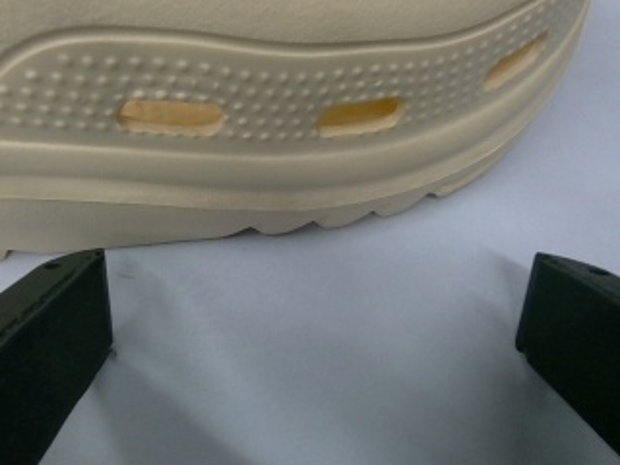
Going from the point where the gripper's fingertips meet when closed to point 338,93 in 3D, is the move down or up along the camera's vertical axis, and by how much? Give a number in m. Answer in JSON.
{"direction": "up", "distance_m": 0.032}

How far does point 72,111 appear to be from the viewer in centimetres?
6.8

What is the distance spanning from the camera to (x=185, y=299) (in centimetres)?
10.3

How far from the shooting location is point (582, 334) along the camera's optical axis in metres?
0.07

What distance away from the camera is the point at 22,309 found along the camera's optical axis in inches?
2.26

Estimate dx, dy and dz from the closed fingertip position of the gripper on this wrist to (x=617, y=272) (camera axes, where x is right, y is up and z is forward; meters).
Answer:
(0.080, -0.004, 0.003)

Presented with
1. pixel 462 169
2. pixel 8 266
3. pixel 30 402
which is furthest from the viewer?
pixel 462 169

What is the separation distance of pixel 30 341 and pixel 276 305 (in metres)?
0.06

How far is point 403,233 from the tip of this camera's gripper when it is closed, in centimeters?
2.8

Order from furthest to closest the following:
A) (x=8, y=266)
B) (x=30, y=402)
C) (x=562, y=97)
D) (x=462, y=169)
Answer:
(x=562, y=97)
(x=462, y=169)
(x=8, y=266)
(x=30, y=402)

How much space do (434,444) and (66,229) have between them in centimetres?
9.2

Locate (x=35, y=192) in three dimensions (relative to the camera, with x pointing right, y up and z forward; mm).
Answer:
(-55, 8, 79)

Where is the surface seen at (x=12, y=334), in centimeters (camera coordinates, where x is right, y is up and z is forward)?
(-4.0, -1.4, 5.3)

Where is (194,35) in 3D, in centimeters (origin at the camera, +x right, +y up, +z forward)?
(-1.8, 3.1, 6.4)

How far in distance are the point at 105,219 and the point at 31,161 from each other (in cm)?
2.0

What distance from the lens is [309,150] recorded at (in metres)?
0.09

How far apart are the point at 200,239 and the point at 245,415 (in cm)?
4.5

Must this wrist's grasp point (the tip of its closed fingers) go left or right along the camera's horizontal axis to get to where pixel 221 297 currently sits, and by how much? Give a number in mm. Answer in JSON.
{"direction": "left", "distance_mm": 20}

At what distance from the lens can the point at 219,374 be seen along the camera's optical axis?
9.6cm

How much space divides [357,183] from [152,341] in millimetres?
61

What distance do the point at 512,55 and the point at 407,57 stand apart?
3.3 cm

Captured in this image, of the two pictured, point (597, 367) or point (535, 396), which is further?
point (535, 396)

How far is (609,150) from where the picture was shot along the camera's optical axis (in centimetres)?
13.3

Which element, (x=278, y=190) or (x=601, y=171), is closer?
(x=278, y=190)

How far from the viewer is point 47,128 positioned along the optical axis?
69 mm

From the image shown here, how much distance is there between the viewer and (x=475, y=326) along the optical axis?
0.347 ft

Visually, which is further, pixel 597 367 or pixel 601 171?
pixel 601 171
